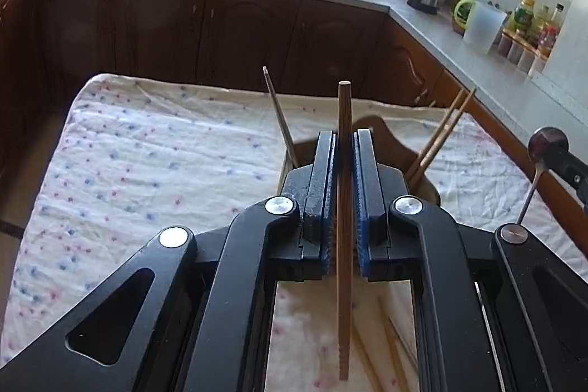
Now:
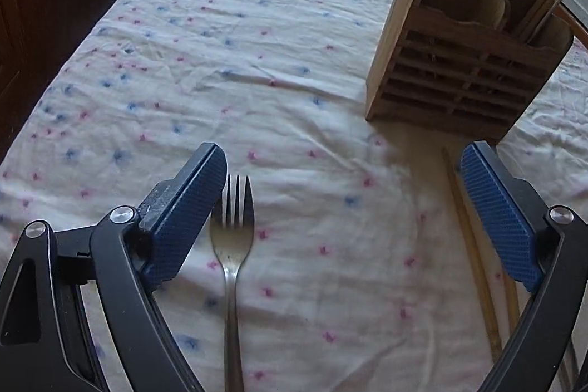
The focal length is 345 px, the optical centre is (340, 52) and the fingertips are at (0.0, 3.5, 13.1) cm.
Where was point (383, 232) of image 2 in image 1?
[293, 366]
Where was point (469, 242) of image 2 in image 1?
[365, 362]
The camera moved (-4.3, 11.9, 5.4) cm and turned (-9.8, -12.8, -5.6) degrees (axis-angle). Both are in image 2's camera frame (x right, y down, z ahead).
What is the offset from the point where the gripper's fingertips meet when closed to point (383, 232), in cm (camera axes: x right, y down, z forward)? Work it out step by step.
In image 1: (293, 366)
Lens distortion: too large to triangulate
Depth ≈ 21.0 cm
Right of the camera ≈ 2.9 cm
Down from the camera ≈ 12.2 cm
Offset = (right, down, depth) - fingertips = (2.9, 12.2, 21.0) - (0.0, 3.5, 13.1) = (2.9, 8.7, 7.9) cm
Between the fingers? no
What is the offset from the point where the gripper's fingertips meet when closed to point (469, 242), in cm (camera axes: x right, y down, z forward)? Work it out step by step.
In image 1: (365, 362)
Lens distortion: too large to triangulate
Depth ≈ 21.4 cm
Right of the camera ≈ 9.5 cm
Down from the camera ≈ 14.1 cm
Offset = (right, down, depth) - fingertips = (9.5, 14.1, 21.4) - (0.0, 3.5, 13.1) = (9.5, 10.6, 8.3) cm
Between the fingers? no
